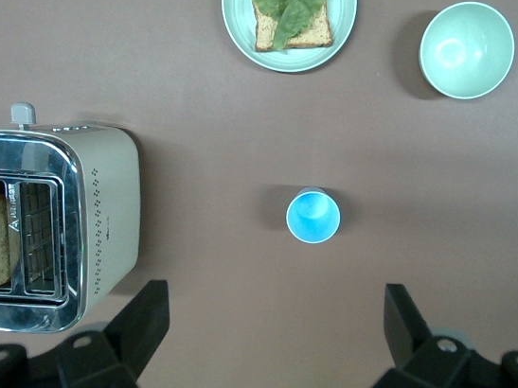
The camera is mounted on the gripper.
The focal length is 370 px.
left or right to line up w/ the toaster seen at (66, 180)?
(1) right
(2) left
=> (2) left
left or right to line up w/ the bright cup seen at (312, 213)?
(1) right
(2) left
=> (1) right
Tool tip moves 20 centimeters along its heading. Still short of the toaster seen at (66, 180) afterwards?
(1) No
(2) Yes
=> (2) Yes
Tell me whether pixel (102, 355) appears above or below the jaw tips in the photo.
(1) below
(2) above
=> (1) below
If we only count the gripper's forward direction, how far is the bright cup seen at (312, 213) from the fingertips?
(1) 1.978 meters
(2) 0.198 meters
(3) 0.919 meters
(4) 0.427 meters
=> (4) 0.427 meters
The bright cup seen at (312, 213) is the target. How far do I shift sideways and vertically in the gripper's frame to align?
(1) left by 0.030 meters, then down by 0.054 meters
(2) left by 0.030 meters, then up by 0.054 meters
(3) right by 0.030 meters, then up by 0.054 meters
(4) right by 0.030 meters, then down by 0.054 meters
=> (4) right by 0.030 meters, then down by 0.054 meters
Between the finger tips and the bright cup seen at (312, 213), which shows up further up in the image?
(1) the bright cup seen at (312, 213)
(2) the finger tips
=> (1) the bright cup seen at (312, 213)
